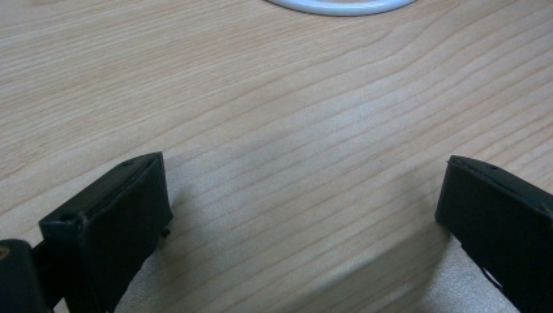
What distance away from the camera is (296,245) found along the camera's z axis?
9.3cm

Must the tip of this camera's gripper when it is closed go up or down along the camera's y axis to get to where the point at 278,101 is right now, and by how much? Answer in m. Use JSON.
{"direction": "up", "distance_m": 0.030}

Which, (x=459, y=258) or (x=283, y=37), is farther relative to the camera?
(x=283, y=37)

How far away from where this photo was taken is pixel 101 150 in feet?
0.351

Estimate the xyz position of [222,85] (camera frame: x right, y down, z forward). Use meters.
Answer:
(-0.023, -0.030, 0.120)

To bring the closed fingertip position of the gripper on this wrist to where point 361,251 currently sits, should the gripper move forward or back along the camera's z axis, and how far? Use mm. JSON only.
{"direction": "back", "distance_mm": 21}

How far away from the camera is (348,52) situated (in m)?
0.128

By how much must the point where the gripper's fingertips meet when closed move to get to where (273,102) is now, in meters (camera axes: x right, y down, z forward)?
(-0.011, -0.030, 0.003)

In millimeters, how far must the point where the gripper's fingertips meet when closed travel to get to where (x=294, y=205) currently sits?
18

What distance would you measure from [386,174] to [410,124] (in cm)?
2.5

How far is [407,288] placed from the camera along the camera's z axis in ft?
0.289

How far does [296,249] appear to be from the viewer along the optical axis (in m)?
0.093

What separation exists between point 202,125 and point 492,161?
112 millimetres

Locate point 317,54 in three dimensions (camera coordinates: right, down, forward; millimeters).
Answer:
(18, -46, 128)

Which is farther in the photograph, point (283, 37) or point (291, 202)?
point (283, 37)

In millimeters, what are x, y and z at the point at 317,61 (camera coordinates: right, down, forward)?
(18, -42, 126)

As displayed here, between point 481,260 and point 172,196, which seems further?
point 172,196

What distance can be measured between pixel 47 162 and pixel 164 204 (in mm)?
59

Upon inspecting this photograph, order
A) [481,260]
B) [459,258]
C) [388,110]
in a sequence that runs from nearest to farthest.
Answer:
[481,260] → [459,258] → [388,110]

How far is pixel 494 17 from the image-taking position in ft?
0.455

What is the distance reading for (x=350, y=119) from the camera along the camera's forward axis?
11.4 centimetres

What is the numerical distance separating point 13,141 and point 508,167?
189 millimetres

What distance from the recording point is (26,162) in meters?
0.105

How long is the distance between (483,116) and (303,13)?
92 mm

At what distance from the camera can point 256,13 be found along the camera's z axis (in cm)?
13.8

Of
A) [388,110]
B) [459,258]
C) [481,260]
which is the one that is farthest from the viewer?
[388,110]

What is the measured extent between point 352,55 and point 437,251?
8.7 centimetres
